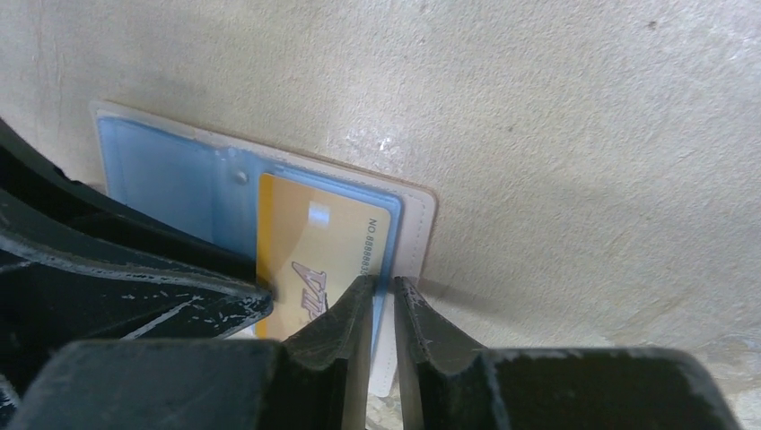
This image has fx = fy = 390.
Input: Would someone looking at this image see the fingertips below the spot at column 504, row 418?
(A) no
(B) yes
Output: (A)
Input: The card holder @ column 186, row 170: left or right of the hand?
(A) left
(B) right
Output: (A)
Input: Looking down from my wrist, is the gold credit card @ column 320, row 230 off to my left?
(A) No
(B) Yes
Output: (B)
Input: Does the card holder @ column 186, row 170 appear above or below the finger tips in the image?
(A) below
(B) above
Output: (B)
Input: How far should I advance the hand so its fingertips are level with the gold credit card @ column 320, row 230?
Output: 2.2cm.
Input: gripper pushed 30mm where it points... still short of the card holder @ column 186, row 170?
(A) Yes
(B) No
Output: (A)
